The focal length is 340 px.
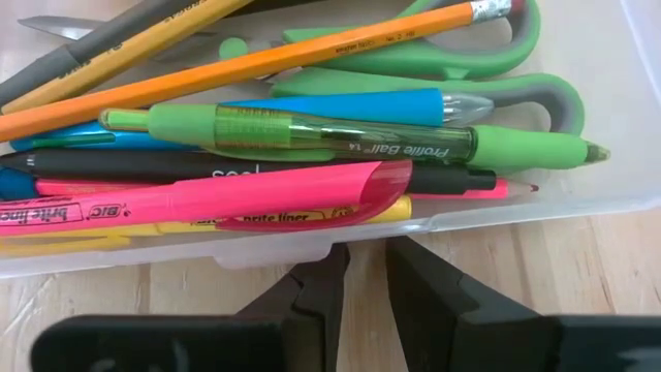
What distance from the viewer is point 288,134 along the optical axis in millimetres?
84

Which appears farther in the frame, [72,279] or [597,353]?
[72,279]

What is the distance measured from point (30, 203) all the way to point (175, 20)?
62mm

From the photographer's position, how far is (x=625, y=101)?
0.384 ft

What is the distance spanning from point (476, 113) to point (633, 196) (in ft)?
0.215

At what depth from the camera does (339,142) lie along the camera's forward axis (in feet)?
0.281

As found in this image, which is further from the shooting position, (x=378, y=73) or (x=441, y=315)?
(x=378, y=73)

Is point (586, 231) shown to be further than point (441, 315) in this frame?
Yes

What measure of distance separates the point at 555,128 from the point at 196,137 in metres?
0.104

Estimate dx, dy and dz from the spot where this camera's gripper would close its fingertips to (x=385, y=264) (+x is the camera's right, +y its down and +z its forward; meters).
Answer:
(0.006, 0.006, -0.003)

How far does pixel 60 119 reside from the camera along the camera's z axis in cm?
9.0

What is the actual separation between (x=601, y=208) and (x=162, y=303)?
14.4 centimetres

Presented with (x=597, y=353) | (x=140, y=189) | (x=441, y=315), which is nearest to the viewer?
(x=597, y=353)

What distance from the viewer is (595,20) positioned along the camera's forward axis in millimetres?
121

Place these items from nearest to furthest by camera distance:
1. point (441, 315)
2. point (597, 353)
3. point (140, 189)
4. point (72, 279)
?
point (597, 353) < point (441, 315) < point (140, 189) < point (72, 279)

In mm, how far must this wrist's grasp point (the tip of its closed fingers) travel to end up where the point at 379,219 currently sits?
22

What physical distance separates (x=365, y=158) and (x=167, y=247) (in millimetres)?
66

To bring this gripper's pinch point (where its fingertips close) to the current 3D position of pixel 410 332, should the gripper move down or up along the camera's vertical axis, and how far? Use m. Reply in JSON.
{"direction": "down", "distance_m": 0.017}

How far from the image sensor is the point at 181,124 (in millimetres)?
83

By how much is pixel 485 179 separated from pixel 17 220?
0.396 feet

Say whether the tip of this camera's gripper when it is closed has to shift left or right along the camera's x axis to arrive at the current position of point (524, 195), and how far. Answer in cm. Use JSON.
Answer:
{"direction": "right", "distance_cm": 5.1}

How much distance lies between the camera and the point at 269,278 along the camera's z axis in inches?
4.09

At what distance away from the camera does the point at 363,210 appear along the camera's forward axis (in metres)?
0.085

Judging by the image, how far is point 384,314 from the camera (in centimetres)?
10.3

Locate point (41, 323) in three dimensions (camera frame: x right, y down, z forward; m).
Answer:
(-0.089, 0.042, 0.103)

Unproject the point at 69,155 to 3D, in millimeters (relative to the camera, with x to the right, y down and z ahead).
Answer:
(-71, -9, 91)

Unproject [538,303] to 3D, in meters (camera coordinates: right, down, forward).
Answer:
(0.062, 0.035, 0.101)
